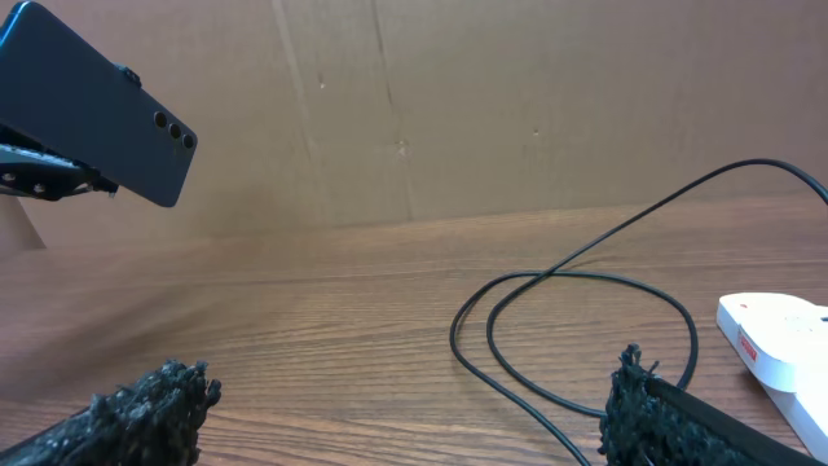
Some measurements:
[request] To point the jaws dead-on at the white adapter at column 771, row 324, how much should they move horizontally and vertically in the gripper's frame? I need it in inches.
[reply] The sideways and vertical offset from the gripper's axis to the white adapter at column 771, row 324 is 9.4 inches right and 3.9 inches down.
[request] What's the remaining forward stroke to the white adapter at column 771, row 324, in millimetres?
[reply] Estimated 156 millimetres.
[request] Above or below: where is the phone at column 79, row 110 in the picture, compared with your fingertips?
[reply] In the picture, the phone at column 79, row 110 is above the fingertips.
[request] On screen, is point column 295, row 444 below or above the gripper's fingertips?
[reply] Point column 295, row 444 appears below the gripper's fingertips in the shot.
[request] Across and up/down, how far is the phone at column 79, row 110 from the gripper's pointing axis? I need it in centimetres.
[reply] The in-plane displacement from the gripper axis to the phone at column 79, row 110 amounts to 22.6 centimetres left and 2.8 centimetres up.
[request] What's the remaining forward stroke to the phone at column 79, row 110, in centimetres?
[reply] 21.7 centimetres from the fingertips.
